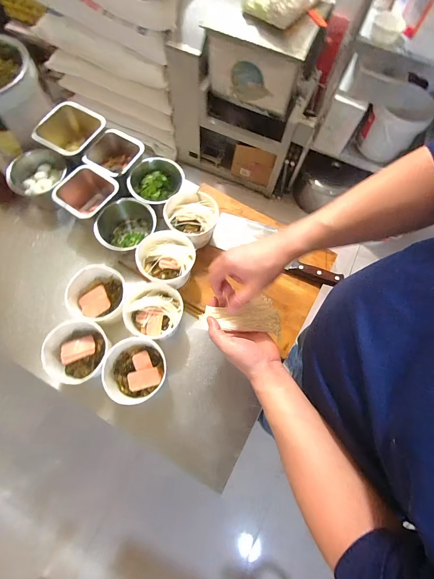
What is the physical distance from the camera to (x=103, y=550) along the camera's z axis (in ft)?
3.77

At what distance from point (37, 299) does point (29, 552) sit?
115.0cm

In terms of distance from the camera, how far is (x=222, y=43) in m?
1.09

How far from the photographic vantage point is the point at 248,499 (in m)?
1.29

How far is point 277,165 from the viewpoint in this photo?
156.2 cm

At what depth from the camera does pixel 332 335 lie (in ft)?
1.15

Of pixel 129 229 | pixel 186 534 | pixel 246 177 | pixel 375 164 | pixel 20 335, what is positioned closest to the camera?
pixel 20 335

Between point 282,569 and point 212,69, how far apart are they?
2164mm

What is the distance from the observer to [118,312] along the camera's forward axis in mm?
579

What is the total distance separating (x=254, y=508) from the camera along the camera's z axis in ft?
4.19

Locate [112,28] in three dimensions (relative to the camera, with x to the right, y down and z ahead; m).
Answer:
(-0.474, -1.184, 1.271)

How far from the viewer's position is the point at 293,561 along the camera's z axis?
46.47 inches

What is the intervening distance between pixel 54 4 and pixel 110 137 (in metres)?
1.18

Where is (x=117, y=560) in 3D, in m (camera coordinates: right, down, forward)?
(-0.406, 1.110, 1.145)

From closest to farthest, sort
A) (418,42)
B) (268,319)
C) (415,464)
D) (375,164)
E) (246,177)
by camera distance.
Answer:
(415,464) < (268,319) < (418,42) < (375,164) < (246,177)

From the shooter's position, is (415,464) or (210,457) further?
(210,457)

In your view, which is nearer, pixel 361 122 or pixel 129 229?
pixel 129 229

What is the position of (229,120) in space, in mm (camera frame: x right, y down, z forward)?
(68, -911, 1506)

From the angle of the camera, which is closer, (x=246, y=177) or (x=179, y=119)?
(x=179, y=119)

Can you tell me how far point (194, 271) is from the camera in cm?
66.3

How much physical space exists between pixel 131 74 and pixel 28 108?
3.225ft

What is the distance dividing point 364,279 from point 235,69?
123.8 cm

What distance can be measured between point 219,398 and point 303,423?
25.3 cm
